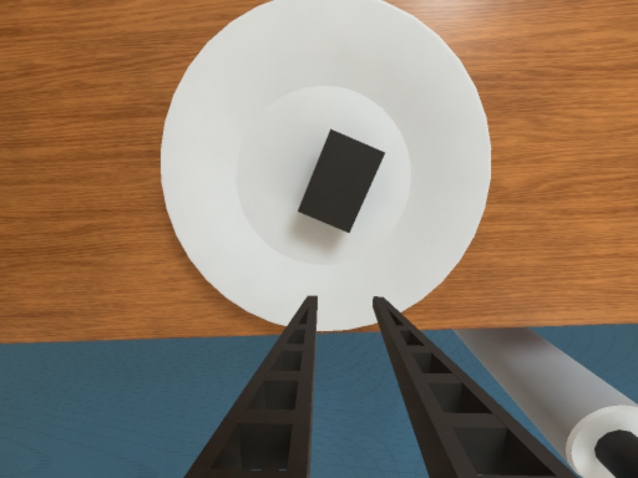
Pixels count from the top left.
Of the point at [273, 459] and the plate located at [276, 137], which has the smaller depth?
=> point at [273, 459]
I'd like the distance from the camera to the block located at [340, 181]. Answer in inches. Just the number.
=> 8.4
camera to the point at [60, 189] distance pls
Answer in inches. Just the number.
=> 10.2
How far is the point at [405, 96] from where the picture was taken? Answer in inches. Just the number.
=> 8.7
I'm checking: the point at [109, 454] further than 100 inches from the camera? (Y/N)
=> N
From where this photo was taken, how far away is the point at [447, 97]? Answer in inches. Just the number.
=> 8.4
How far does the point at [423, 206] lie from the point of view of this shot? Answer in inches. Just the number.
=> 9.4
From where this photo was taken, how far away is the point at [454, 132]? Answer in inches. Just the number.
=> 8.6
